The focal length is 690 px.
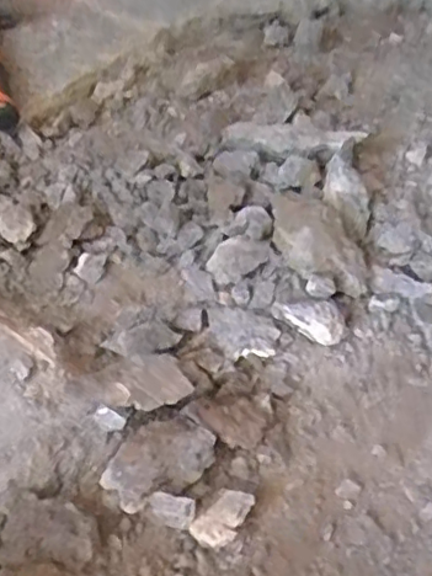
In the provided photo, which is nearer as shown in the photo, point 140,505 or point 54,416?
point 140,505

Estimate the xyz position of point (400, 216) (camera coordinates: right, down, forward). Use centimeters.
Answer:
(22.2, -8.6, 81.9)

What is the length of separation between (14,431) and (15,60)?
617mm

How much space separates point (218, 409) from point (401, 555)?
20.5 cm

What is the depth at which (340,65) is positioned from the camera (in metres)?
1.11

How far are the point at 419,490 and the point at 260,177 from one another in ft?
1.44

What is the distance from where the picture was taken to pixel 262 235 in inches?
31.46

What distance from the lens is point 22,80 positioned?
1018 mm

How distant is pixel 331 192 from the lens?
82.5cm

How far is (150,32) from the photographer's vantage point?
1.09 metres

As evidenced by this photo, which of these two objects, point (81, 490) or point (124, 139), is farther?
point (124, 139)

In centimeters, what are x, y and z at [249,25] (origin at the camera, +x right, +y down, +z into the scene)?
(5.6, -41.7, 113.6)

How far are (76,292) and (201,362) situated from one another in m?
0.18

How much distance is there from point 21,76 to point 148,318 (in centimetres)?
47.0

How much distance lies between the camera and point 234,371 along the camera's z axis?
68.2cm

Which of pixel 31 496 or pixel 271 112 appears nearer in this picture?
pixel 31 496

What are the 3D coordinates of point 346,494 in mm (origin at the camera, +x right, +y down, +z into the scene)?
(116, 184, 601)

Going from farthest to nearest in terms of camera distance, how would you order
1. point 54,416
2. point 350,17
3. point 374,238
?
point 350,17 > point 374,238 > point 54,416

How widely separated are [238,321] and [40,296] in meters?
0.22

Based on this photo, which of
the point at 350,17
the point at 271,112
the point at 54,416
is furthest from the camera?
the point at 350,17

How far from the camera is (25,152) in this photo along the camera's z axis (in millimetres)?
946

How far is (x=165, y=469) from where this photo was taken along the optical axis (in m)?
0.59

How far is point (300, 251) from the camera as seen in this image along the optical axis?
2.484 ft
